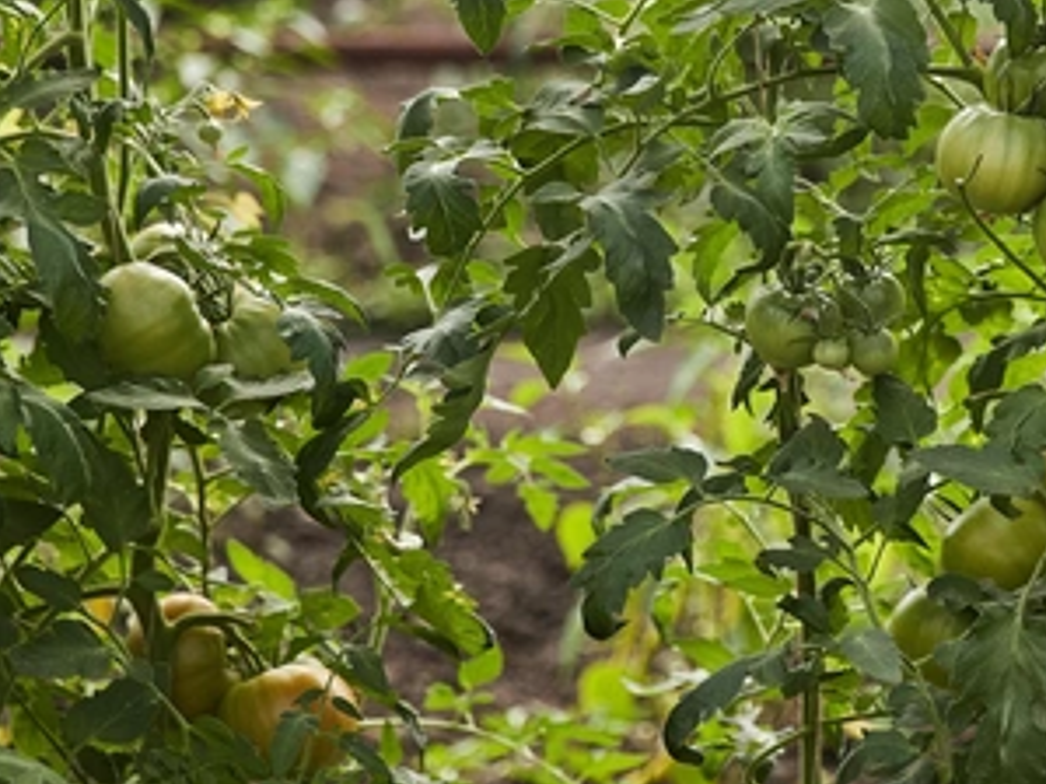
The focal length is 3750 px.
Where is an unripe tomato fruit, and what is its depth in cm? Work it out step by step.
Location: (292, 694)
Opposite edges: (222, 701), (358, 719)
Apparent size = √((358 - 222)² + (719 - 701)²) = 137 px
Actual size ≈ 7.9 cm
Depth = focal length × actual size / apparent size = 3750 × 7.9 / 137 = 216.2 cm
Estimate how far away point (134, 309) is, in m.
1.999
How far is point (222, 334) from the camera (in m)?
2.064
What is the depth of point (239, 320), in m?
2.054
